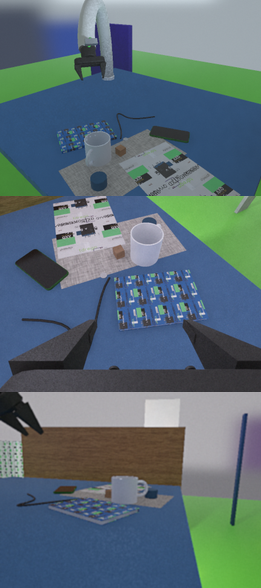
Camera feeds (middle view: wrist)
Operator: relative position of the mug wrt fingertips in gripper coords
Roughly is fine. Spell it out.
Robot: right two inches, up four inches, forward thirteen inches
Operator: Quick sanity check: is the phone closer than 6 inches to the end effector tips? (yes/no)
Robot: no
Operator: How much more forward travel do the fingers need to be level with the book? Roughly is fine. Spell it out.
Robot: eight inches
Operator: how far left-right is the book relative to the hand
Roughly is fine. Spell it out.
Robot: right two inches
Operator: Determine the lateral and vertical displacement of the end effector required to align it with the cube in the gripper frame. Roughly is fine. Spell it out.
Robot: left two inches, up two inches
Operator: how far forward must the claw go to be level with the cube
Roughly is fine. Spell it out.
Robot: twelve inches
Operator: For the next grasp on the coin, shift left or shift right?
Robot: left
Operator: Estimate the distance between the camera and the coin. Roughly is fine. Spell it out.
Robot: fifteen inches
